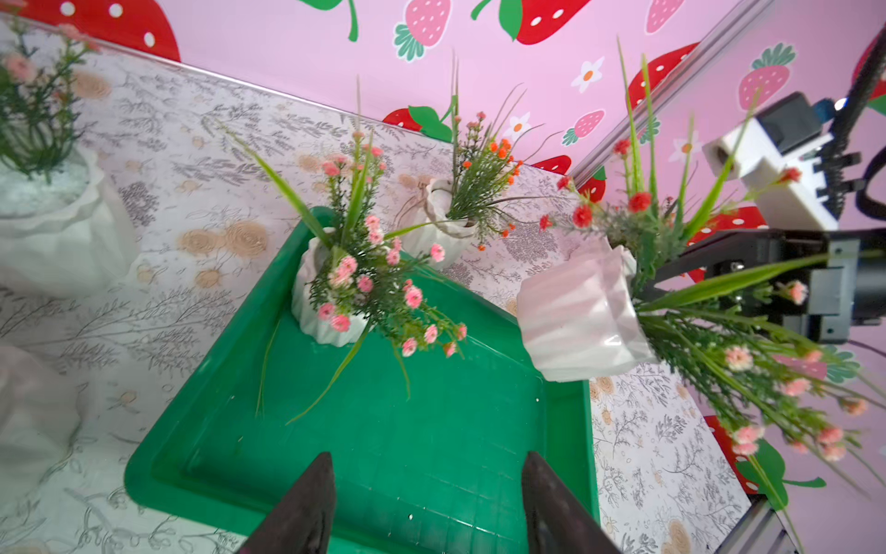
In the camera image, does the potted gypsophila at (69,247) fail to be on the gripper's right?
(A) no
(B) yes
B
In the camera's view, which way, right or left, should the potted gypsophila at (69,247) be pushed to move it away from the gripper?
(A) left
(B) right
A
